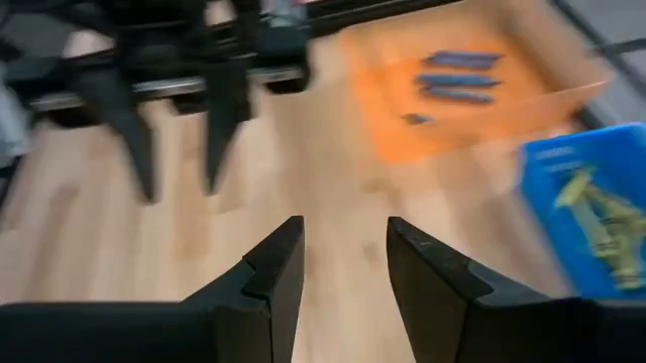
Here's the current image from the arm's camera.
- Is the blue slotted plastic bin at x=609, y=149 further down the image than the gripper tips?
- no
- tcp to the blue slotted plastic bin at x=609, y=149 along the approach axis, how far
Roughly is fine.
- roughly 9 in
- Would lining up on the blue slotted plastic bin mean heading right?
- yes
